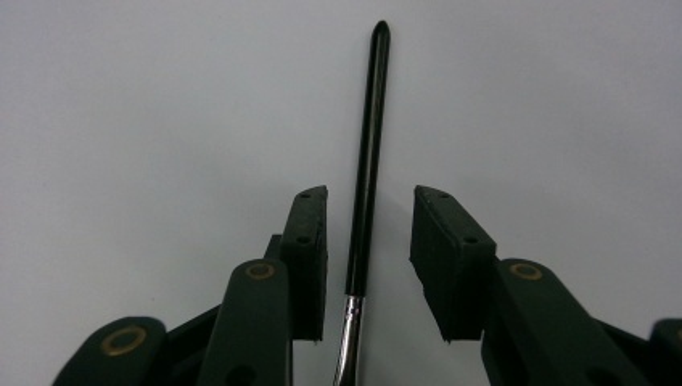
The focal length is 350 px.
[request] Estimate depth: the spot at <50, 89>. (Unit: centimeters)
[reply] Its depth is about 13.7 cm.
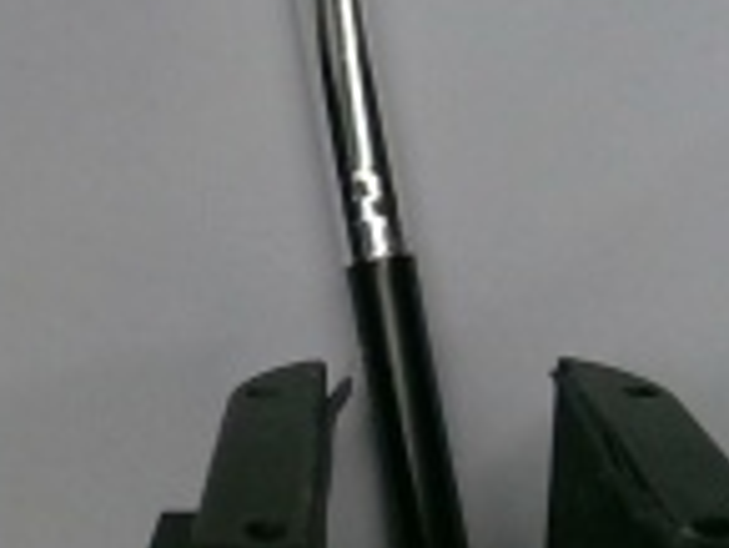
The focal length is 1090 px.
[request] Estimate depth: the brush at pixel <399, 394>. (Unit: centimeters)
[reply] Its depth is about 11.7 cm.
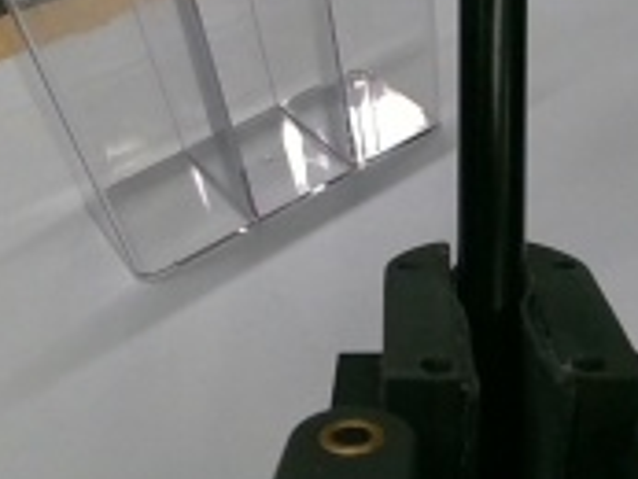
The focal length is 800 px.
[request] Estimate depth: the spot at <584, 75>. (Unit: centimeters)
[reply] Its depth is about 31.5 cm.
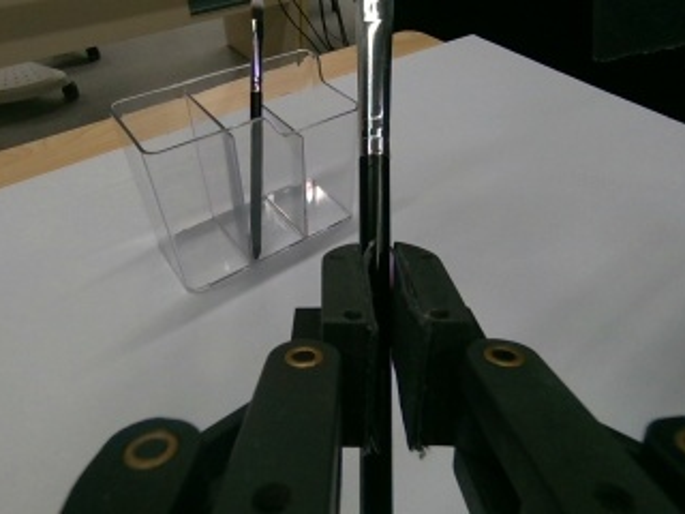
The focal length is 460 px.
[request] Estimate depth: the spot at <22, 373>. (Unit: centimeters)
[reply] Its depth is about 23.9 cm.
